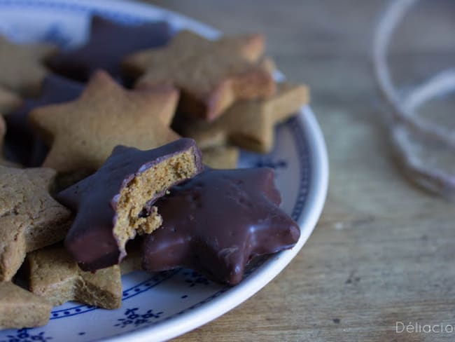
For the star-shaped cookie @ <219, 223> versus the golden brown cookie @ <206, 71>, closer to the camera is the star-shaped cookie.
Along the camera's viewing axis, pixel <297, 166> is 39.3 centimetres out.
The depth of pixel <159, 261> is 32.9 centimetres.
